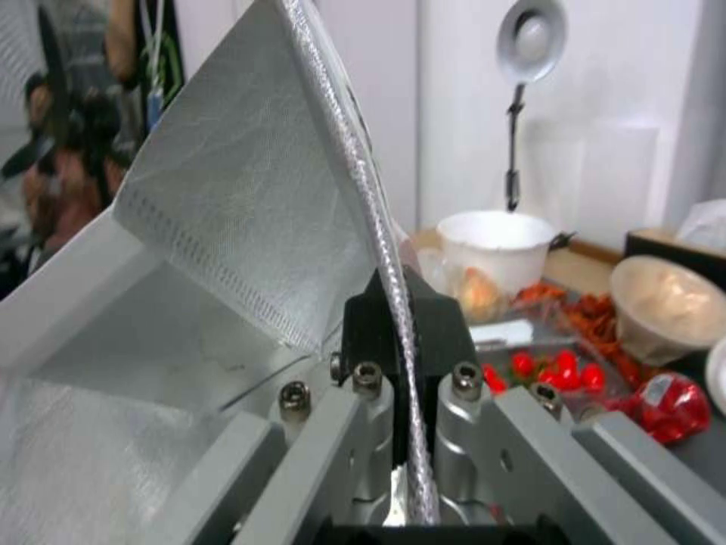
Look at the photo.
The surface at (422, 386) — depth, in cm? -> 10.0 centimeters.
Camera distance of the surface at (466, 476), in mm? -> 94 millimeters.
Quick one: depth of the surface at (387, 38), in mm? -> 1253 millimeters.
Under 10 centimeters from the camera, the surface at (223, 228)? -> No.
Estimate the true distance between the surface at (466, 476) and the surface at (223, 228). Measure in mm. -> 154 millimeters.
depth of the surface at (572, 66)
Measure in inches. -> 34.2 inches.
